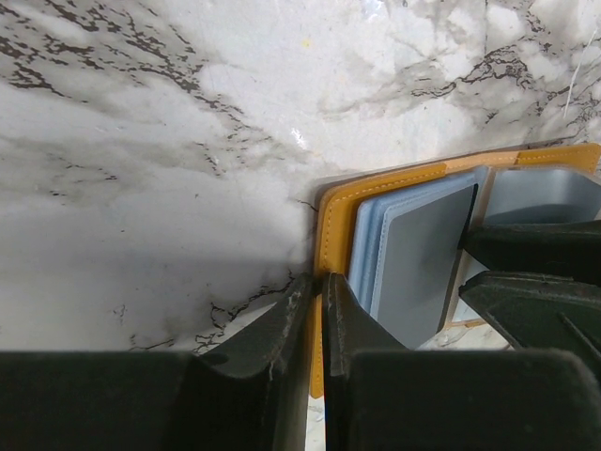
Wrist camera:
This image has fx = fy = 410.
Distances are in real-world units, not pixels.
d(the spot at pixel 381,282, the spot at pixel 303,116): 7 centimetres
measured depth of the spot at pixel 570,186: 18 centimetres
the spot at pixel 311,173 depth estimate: 13 centimetres
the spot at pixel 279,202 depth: 13 centimetres
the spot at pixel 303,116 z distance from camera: 12 centimetres
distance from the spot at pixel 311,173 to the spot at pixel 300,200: 1 centimetre
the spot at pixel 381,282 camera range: 15 centimetres
